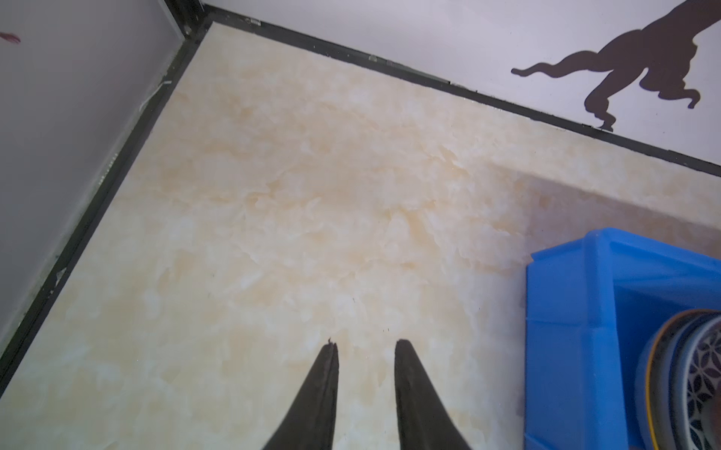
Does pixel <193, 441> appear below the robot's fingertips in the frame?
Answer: Yes.
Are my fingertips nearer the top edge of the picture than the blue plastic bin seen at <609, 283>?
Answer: No.
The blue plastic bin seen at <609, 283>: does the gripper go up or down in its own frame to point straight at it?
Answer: Down.
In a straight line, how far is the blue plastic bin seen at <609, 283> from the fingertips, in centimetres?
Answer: About 21.0 centimeters.
